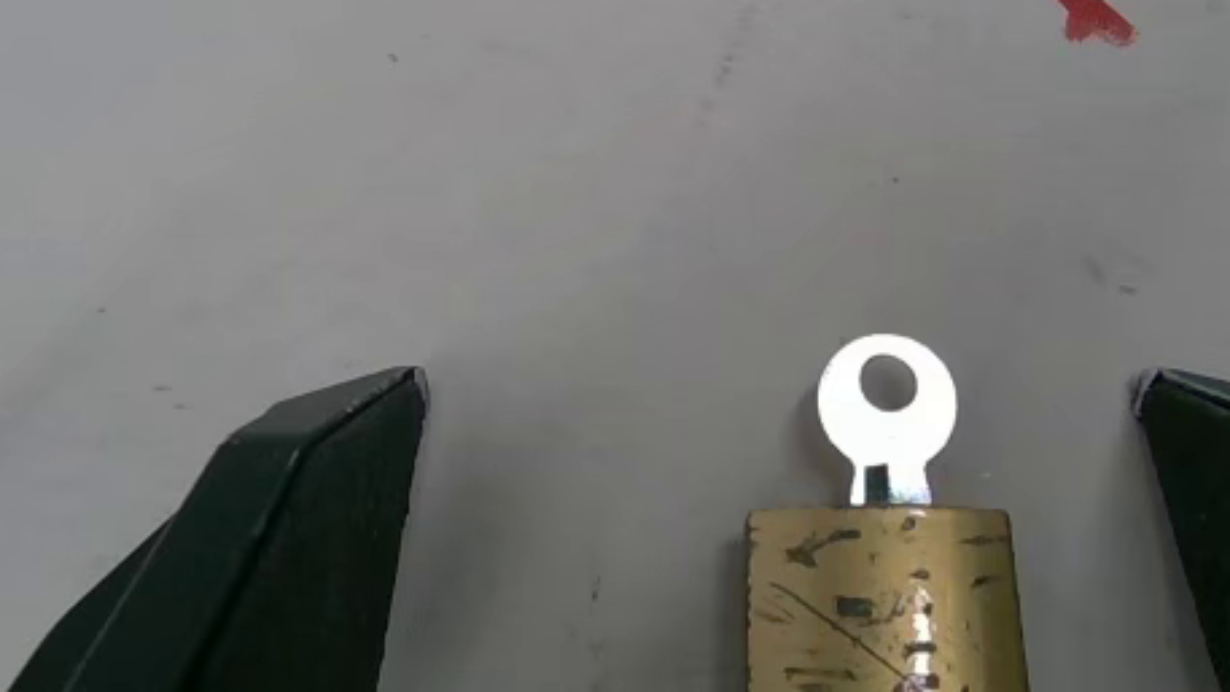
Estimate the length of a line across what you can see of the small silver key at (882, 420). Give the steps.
True span ~ 1.2 cm
Opposite edges: (819, 420), (954, 420)
Apparent span = 954 - 819 = 135 px
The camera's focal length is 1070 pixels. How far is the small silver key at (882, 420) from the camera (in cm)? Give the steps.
Distance from the camera = focal length * true span / apparent span = 1070 * 1.2 / 135 = 9.5 cm
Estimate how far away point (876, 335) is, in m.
0.100
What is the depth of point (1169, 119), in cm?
11.6
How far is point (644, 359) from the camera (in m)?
0.106
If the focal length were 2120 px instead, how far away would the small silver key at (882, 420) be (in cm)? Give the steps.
Distance from the camera = focal length * true span / apparent span = 2120 * 1.2 / 135 = 18.8 cm
